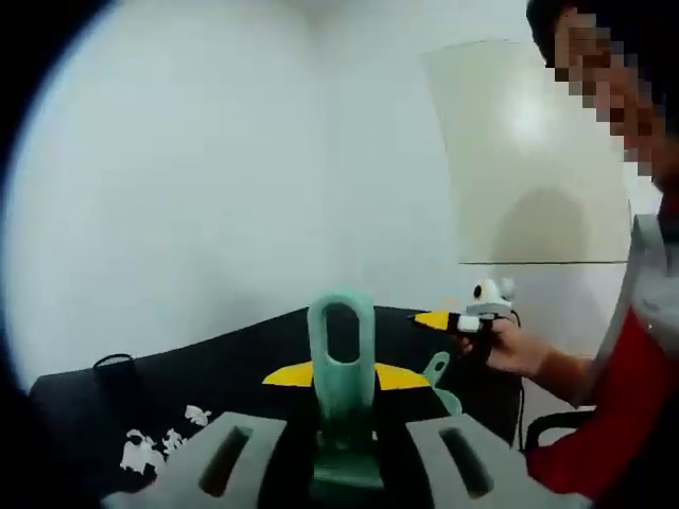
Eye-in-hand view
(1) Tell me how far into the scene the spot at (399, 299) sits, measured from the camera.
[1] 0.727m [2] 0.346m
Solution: 1
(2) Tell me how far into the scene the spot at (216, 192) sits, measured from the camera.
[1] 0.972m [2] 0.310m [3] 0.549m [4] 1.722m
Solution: 3
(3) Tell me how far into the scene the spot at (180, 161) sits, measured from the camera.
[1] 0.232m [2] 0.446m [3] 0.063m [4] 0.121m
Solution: 2
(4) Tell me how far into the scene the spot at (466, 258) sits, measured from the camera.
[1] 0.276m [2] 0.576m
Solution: 2
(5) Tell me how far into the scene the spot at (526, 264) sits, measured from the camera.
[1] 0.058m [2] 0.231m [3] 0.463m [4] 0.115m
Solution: 3
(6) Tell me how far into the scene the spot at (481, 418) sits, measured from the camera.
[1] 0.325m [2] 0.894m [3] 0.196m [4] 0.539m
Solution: 3
